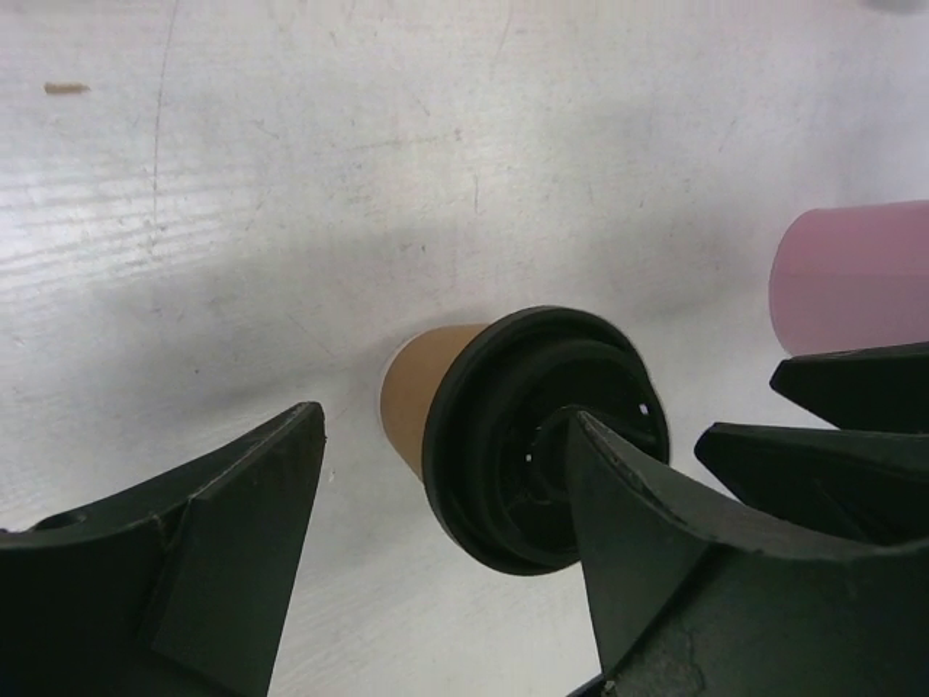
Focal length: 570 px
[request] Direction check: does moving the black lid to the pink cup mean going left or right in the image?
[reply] Right
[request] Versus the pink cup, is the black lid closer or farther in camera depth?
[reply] Closer
